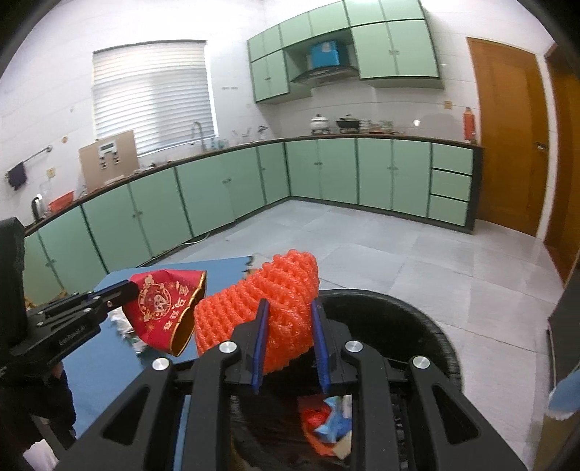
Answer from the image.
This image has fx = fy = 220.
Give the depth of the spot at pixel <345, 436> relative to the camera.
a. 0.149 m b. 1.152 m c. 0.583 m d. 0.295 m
d
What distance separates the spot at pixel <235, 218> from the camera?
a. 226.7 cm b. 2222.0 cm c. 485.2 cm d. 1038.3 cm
a
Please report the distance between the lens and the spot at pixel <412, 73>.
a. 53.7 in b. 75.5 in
a
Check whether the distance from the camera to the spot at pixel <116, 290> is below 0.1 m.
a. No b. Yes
a
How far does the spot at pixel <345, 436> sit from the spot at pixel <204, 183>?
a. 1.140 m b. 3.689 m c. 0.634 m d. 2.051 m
d
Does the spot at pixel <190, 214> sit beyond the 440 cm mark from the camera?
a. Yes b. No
b
